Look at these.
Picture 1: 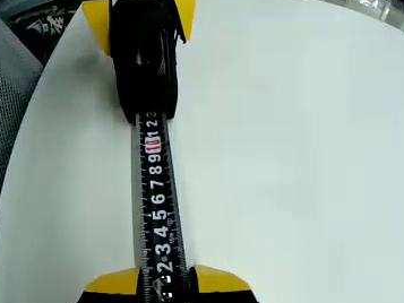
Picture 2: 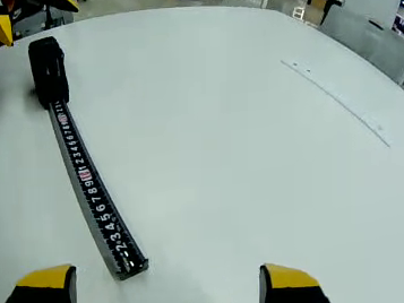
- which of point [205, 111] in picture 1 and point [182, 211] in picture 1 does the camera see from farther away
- I think point [205, 111] in picture 1.
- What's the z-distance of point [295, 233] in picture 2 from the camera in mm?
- Estimated at 211 millimeters.
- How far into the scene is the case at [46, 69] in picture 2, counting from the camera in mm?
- The case at [46, 69] in picture 2 sits about 247 millimeters away.
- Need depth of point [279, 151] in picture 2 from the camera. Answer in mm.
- About 283 millimeters from the camera.
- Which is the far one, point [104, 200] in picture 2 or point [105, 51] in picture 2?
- My answer is point [105, 51] in picture 2.
